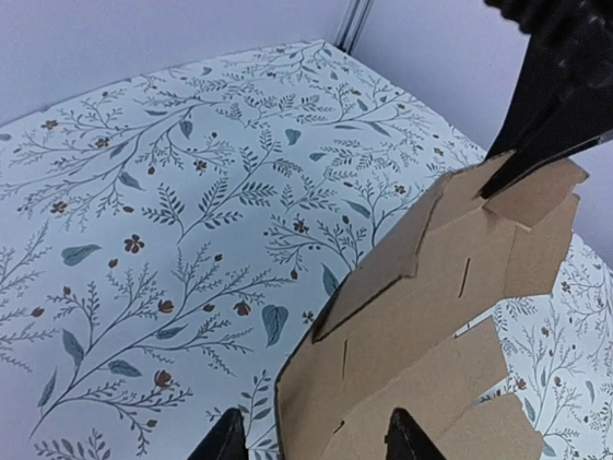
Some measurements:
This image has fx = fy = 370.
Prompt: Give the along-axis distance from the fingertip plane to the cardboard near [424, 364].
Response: roughly 14.2 cm

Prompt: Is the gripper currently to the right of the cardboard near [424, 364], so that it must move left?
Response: no

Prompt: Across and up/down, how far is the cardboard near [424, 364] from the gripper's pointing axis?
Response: 8.4 cm to the right; 11.9 cm down

